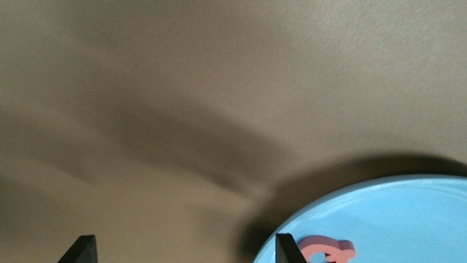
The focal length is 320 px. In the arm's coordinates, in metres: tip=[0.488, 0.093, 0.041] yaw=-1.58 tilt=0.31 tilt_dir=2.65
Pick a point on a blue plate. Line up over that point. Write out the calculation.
Blue plate: at (404, 223)
Spot straight below the gripper: (200, 191)
Offset right in the picture ≈ 0.126 m
Offset up in the picture ≈ -0.012 m
Picture right, in the arm's axes = (cos(yaw), sin(yaw)) = (cos(-1.58), sin(-1.58)) = (-0.009, -1.000)
Picture up, in the arm's axes = (-sin(yaw), cos(yaw)) = (1.000, -0.009)
Move = offset right × picture right + offset up × picture up = 0.126 × (-0.009, -1.000) + (-0.012) × (1.000, -0.009) = (-0.013, -0.126) m
Target = tip + move = (0.488, 0.093) + (-0.013, -0.126) = (0.475, -0.033) m
Length of the move = √((-0.013)² + (-0.126)²) = 0.127 m
Lined up before the move (within 0.02 m)? 0.127 ≥ 0.02, so no
